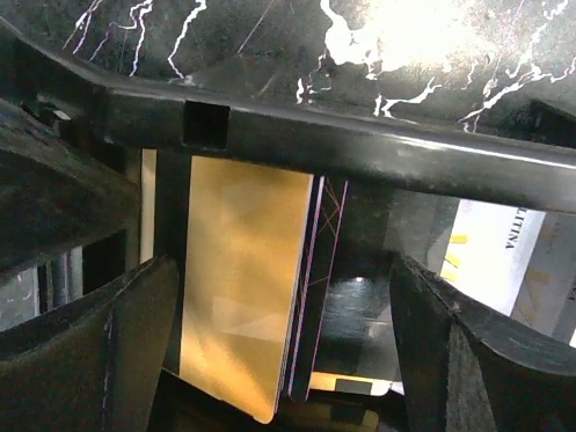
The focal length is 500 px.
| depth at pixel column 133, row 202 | 12 cm |
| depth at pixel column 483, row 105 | 15 cm |
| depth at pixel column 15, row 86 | 10 cm |
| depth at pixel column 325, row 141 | 8 cm |
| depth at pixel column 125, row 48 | 15 cm |
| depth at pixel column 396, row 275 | 14 cm |
